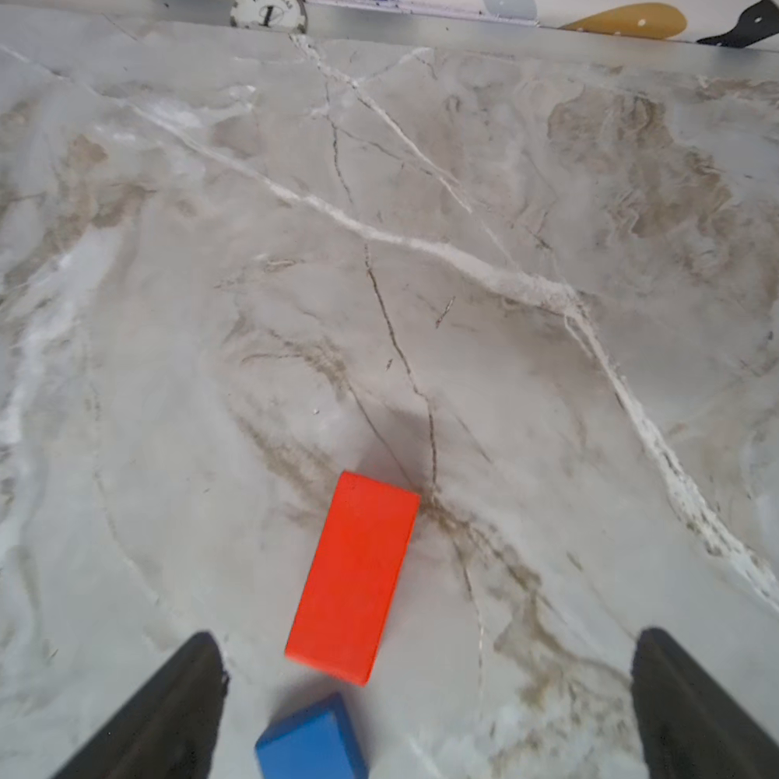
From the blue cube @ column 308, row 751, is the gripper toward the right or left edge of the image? Right
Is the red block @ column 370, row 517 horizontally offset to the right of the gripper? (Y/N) N
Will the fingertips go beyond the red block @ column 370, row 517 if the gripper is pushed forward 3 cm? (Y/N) N
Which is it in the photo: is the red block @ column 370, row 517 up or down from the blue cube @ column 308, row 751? Up
